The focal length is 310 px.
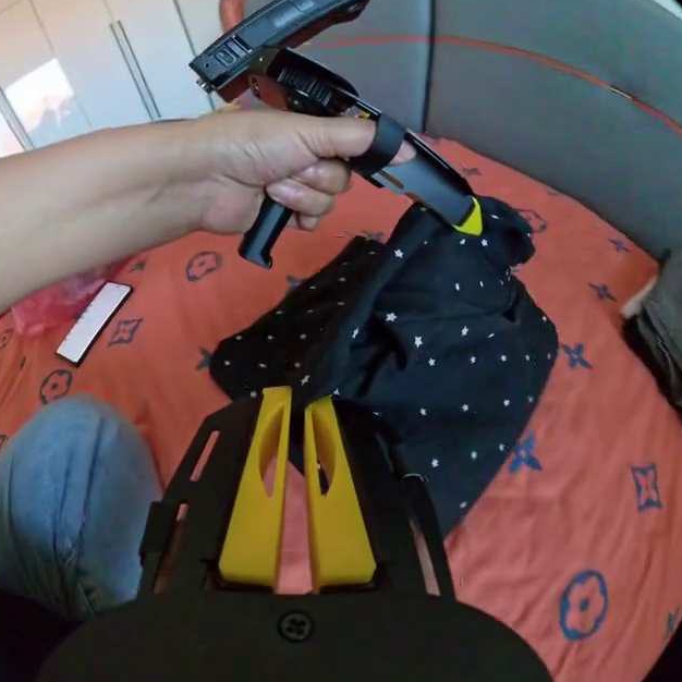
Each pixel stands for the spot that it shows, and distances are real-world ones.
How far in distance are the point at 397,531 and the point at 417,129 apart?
1038 millimetres

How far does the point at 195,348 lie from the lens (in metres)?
0.395

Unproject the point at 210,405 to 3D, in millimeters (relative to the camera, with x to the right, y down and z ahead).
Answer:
(-157, 77, 341)

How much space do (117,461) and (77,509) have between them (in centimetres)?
5.8

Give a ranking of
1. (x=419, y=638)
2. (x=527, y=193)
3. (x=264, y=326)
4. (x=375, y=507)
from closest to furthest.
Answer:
(x=419, y=638) → (x=375, y=507) → (x=264, y=326) → (x=527, y=193)

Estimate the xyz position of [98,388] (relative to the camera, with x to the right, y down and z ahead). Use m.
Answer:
(-0.370, 0.063, 0.369)

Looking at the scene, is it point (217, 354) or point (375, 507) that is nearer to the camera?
point (375, 507)

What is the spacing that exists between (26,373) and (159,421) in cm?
40.4

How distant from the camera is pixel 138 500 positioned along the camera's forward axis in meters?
0.212

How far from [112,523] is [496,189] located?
826 mm

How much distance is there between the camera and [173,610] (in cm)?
3.4

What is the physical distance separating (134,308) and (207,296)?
152 millimetres

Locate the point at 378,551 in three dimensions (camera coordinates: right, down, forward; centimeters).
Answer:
(1.0, 4.6, 5.8)

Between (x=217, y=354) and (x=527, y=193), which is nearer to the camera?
(x=217, y=354)

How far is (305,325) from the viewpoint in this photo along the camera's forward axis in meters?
0.380

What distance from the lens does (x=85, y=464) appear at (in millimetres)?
187

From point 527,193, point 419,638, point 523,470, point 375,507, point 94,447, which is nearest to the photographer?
point 419,638

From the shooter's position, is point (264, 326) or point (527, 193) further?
point (527, 193)

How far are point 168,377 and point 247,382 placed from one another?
132 millimetres

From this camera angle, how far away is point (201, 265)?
0.503m

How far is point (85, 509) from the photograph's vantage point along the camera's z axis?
0.169m

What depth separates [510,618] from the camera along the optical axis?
190 millimetres

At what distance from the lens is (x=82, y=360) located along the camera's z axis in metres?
0.404
